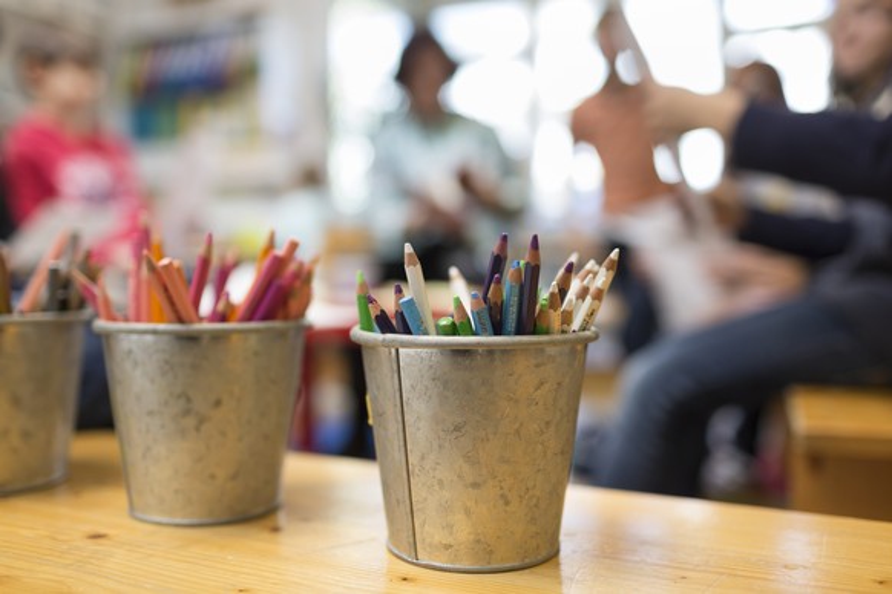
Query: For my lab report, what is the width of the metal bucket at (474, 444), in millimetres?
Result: 110 mm
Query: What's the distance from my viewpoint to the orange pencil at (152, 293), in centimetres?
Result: 65.8 cm
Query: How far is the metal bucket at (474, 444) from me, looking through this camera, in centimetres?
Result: 58.1 cm
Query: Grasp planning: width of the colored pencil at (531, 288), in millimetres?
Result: 7 mm
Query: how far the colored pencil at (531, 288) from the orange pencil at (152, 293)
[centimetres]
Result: 21.1 cm
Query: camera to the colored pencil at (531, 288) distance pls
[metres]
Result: 0.580 m
